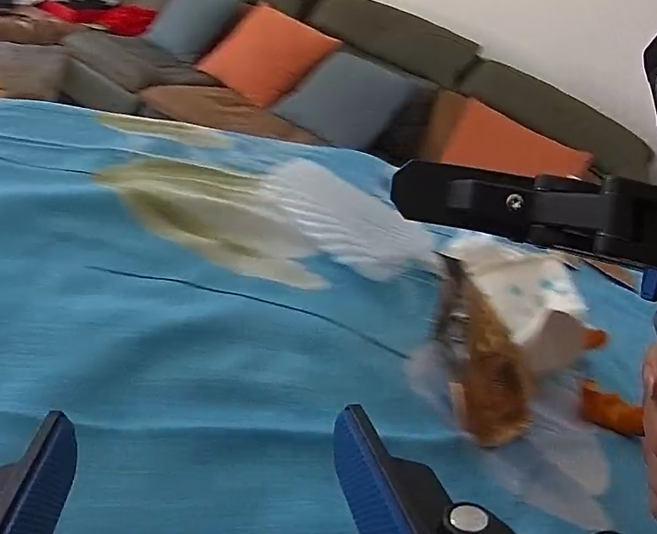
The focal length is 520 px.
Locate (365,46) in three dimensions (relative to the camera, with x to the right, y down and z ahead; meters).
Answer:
(0.173, -0.829, 1.871)

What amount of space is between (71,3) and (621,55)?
100.28 inches

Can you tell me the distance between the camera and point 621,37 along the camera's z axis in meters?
1.52

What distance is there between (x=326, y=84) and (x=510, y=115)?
637 millimetres

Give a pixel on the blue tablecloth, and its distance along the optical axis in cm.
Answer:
(31, 330), 18.5 cm

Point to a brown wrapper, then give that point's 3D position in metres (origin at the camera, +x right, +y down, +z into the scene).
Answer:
(494, 389), at (0.085, 0.059, 0.249)

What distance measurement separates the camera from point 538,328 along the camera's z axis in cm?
30.1

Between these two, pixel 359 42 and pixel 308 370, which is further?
pixel 359 42

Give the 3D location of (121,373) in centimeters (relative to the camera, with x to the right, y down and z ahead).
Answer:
(-7.9, 4.2, 18.9)

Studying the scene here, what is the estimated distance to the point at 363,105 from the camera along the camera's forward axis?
5.525ft

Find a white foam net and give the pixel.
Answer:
[336, 224]

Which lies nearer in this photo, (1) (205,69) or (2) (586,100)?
(2) (586,100)

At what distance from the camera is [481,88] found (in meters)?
1.70

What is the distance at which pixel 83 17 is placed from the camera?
2143mm

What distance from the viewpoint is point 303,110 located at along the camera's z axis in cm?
175.3

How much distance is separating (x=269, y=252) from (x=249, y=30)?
1.87 metres

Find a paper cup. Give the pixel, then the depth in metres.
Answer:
(532, 304), 0.324 metres

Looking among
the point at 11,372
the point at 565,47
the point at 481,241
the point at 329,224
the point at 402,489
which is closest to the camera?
the point at 402,489

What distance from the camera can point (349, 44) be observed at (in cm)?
189.5

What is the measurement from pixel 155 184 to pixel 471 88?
1626 millimetres

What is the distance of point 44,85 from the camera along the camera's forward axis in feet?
3.13
